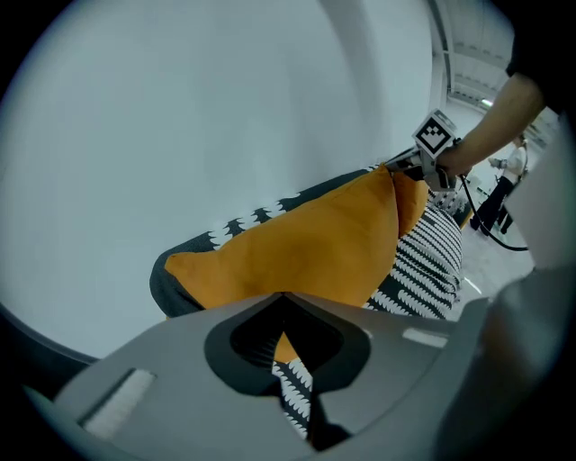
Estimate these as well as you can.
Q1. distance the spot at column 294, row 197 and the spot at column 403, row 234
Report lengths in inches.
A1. 24.9

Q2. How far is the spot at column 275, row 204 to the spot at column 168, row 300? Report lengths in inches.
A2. 13.6

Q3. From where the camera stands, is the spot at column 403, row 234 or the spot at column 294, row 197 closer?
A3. spot at column 294, row 197

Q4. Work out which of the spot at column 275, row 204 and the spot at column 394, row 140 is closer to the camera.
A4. spot at column 275, row 204

